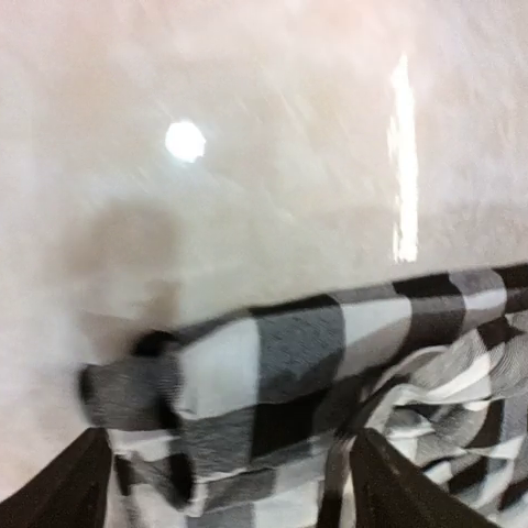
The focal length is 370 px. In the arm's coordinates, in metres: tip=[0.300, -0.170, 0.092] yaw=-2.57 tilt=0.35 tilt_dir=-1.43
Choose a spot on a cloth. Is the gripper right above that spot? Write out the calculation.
Cloth: at (233, 413)
Where the gripper would land: (209, 372)
Error right in the picture: about 0.009 m
Error up in the picture: about -0.019 m
Picture right, in the arm's axes = (cos(yaw), sin(yaw)) = (cos(-2.57), sin(-2.57)) = (-0.841, -0.541)
Picture up, in the arm's axes = (-sin(yaw), cos(yaw)) = (0.541, -0.841)
Move = error right * picture right + error up * picture up = 0.009 * (-0.841, -0.541) + (-0.019) * (0.541, -0.841) = (-0.018, 0.011) m
New position = tip + move = (0.300, -0.170) + (-0.018, 0.011) = (0.282, -0.159) m
Distance to move = sqrt((-0.018)^2 + 0.011^2) = 0.021 m
Lined up (within 0.02 m)? 0.021 >= 0.02, so no
